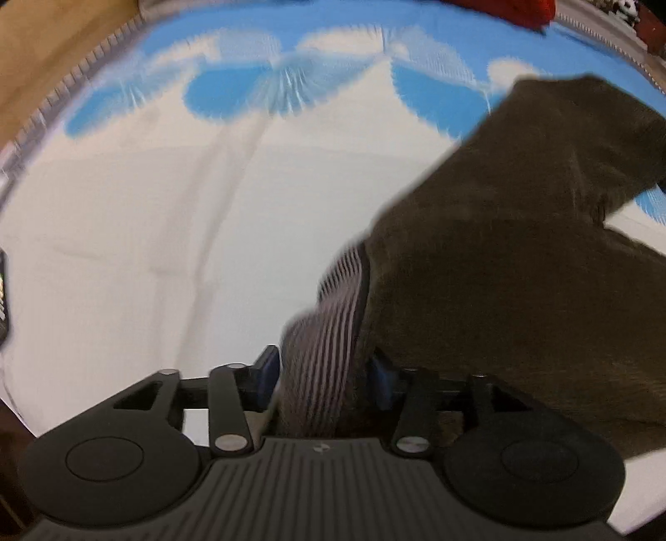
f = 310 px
### If I'm looking through this camera, how far away is the point at column 232, row 99? Give it in m.
Approximately 0.325 m.

### Which lies at a shorter distance from the camera: the point at column 181, row 329 or the point at column 276, row 465?
The point at column 276, row 465.

### How much farther from the viewer is the point at column 271, row 38 than the point at column 113, row 323? Give it in m.
by 0.178 m

